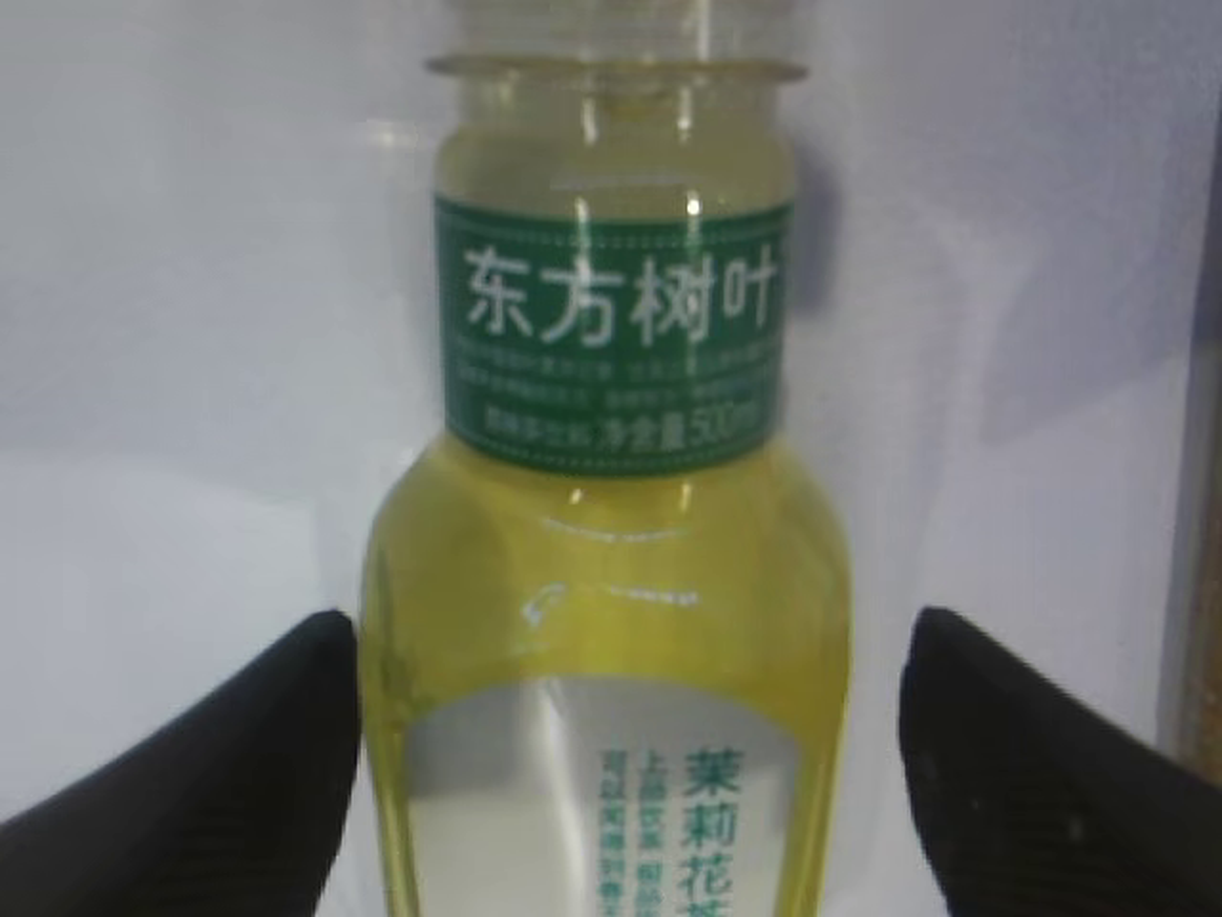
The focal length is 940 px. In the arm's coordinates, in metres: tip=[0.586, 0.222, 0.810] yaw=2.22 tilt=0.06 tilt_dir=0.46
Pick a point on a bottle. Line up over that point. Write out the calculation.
Bottle: at (604, 616)
Going straight down, the gripper lands at: (629, 674)
Offset right in the picture ≈ -0.003 m
Offset up in the picture ≈ 0.021 m
Picture right, in the arm's axes = (cos(yaw), sin(yaw)) = (cos(2.22), sin(2.22)) = (-0.605, 0.797)
Picture up, in the arm's axes = (-sin(yaw), cos(yaw)) = (-0.797, -0.605)
Move = offset right × picture right + offset up × picture up = -0.003 × (-0.605, 0.797) + 0.021 × (-0.797, -0.605) = (-0.015, -0.015) m
Target = tip + move = (0.586, 0.222) + (-0.015, -0.015) = (0.571, 0.207) m
Length of the move = √((-0.015)² + (-0.015)²) = 0.021 m
Lined up before moving (within 0.02 m)? 0.021 ≥ 0.02, so no
